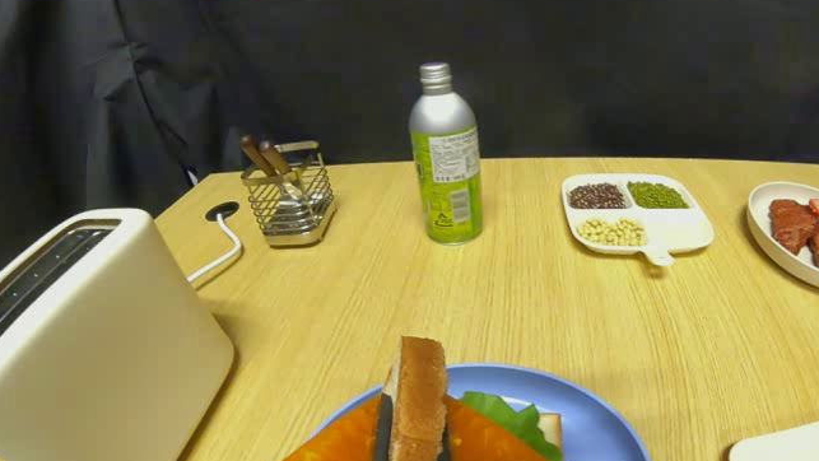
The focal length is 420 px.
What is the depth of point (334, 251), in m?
0.446
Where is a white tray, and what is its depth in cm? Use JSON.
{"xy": [676, 226], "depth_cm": 38.4}
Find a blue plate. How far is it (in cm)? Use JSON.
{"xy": [603, 452], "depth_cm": 19.8}
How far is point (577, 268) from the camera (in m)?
0.376
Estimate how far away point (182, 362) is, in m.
0.236
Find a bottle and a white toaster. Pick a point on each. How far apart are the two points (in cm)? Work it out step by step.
Bottle: pixel (438, 121), depth ~ 35.9 cm
White toaster: pixel (82, 353), depth ~ 15.8 cm
Offset in the image plane ~ 27.0 cm
Depth offset = 35.9 - 15.8 = 20.1 cm
Straight-line distance = sqrt(offset in the image plane**2 + depth offset**2) = sqrt(27.0**2 + 20.1**2) = 33.7 cm
